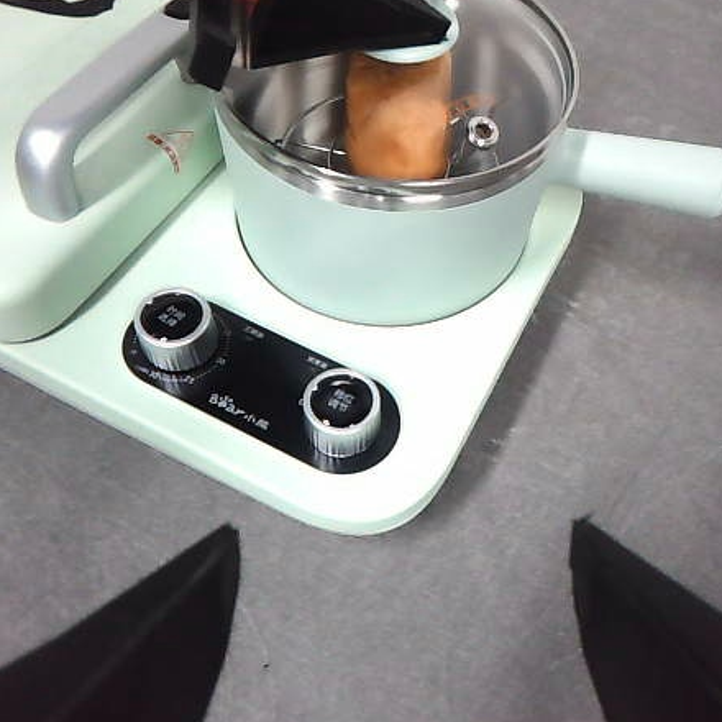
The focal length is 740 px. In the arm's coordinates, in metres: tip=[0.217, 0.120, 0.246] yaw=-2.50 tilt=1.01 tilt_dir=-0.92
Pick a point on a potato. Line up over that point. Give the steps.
Potato: pixel (399, 117)
Where the gripper would land: below the picture
Error right in the picture ≈ -0.004 m
Error up in the picture ≈ 0.227 m
Picture right, in the arm's axes = (cos(yaw), sin(yaw)) = (cos(-2.50), sin(-2.50)) = (-0.801, -0.598)
Picture up, in the arm's axes = (-sin(yaw), cos(yaw)) = (0.598, -0.801)
Move = error right · picture right + error up · picture up = -0.004 · (-0.801, -0.598) + 0.227 · (0.598, -0.801) = (0.139, -0.179) m
Target = tip + move = (0.217, 0.120) + (0.139, -0.179) = (0.356, -0.059) m
Length of the move = √(0.139² + (-0.179)²) = 0.227 m
Lined up before moving (within 0.02 m)? 0.227 ≥ 0.02, so no
